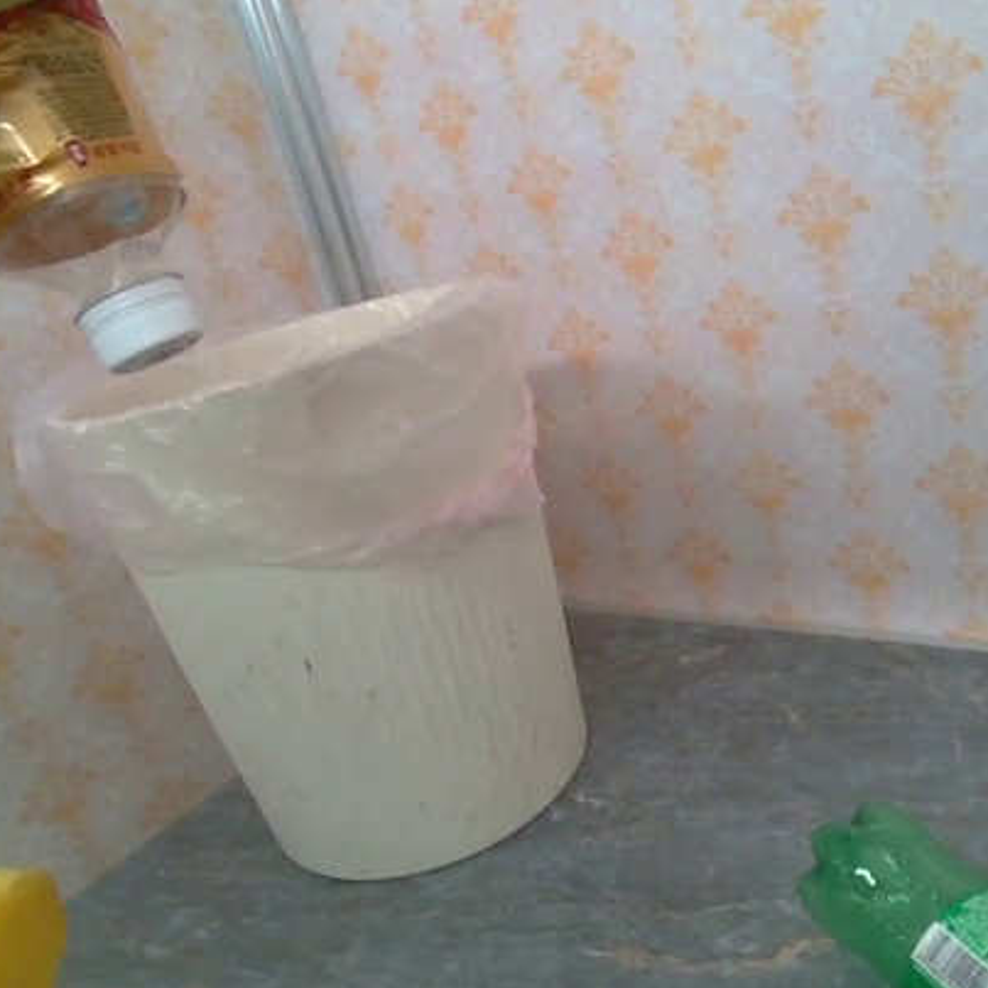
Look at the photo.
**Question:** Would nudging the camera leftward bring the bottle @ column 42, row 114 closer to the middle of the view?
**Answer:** Yes

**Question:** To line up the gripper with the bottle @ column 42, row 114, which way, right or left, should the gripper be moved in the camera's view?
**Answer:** Left

